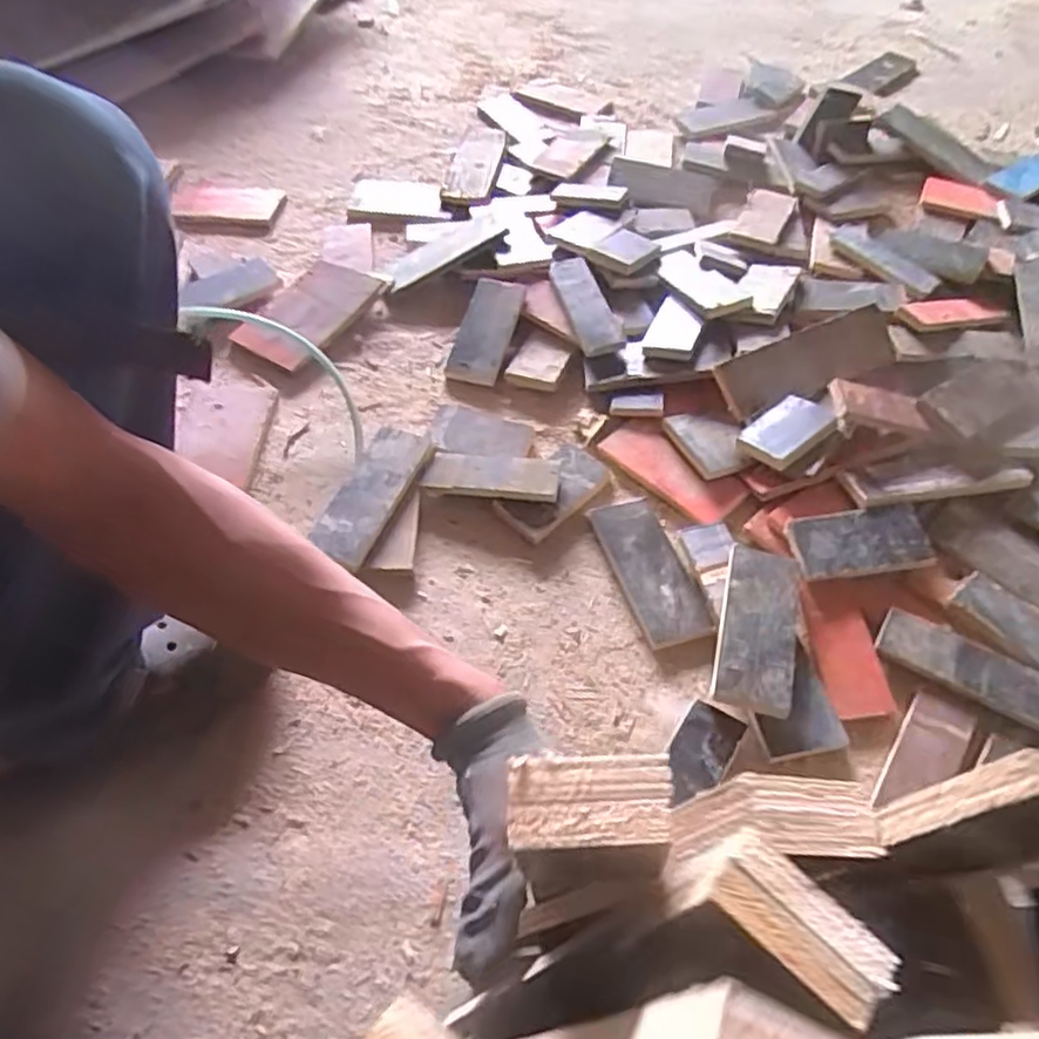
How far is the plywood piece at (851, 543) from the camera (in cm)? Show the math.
Edge pixels: (792, 552), (926, 533)
True size ≈ 12.9 cm
Size in pixels = √((926 - 792)² + (552 - 533)²) = 135 px
Focal length ≈ 760 px
Depth = focal length · true size / size in pixels = 760 · 12.9 / 135 = 72.6 cm
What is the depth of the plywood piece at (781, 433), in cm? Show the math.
Edge pixels: (751, 458), (830, 400)
True size ≈ 10.1 cm
Size in pixels = √((830 - 751)² + (458 - 400)²) = 98 px
Depth = focal length · true size / size in pixels = 760 · 10.1 / 98 = 78.3 cm
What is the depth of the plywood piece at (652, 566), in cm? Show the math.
Edge pixels: (615, 503), (689, 642)
True size ≈ 15.1 cm
Size in pixels = √((689 - 615)² + (642 - 503)²) = 157 px
Depth = focal length · true size / size in pixels = 760 · 15.1 / 157 = 73.1 cm
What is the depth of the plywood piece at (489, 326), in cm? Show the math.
Edge pixels: (503, 281), (467, 384)
True size ≈ 13.2 cm
Size in pixels = √((503 - 467)² + (384 - 281)²) = 109 px
Depth = focal length · true size / size in pixels = 760 · 13.2 / 109 = 92.0 cm
